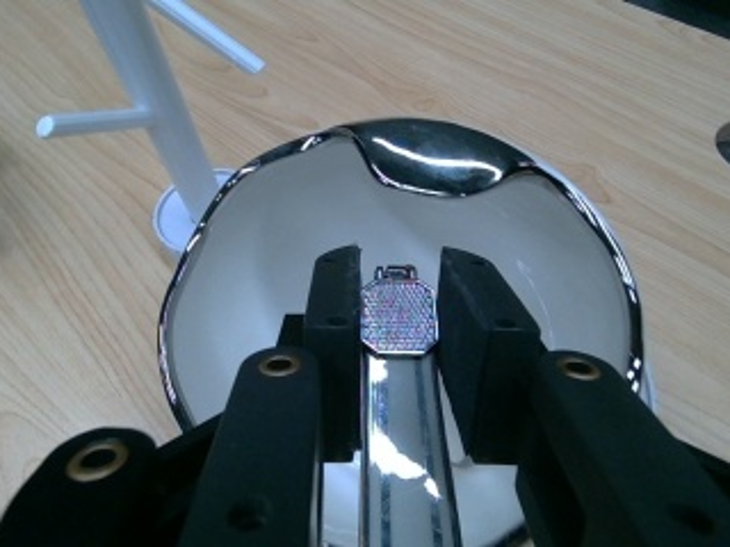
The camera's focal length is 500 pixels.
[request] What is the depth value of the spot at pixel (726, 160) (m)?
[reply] Along the camera's viewing axis, the spot at pixel (726, 160) is 0.282 meters out.
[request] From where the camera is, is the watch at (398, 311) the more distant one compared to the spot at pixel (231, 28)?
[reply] No
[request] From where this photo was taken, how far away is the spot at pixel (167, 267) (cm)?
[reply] In camera coordinates, the spot at pixel (167, 267) has a depth of 25.7 centimeters.
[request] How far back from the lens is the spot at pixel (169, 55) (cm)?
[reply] In camera coordinates, the spot at pixel (169, 55) has a depth of 35.3 centimeters.
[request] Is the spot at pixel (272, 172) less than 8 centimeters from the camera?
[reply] No
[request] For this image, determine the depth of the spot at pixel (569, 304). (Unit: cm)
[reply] The distance from the camera to the spot at pixel (569, 304) is 14.2 centimeters.
